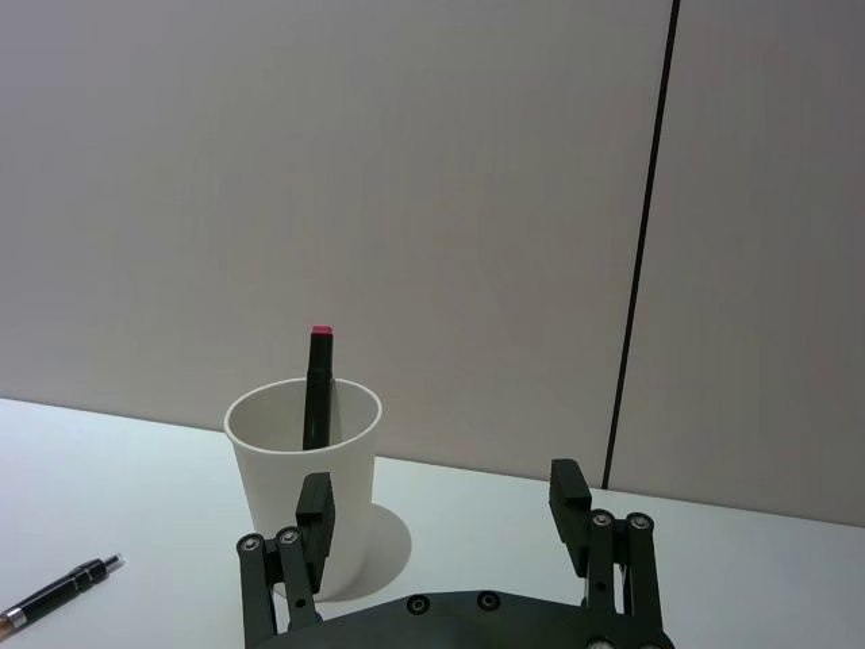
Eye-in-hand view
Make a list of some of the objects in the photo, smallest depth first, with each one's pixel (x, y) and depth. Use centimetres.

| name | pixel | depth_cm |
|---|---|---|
| black pen | [60, 592] | 30.5 |
| white cup | [264, 427] | 32.0 |
| black marker | [318, 392] | 32.2 |

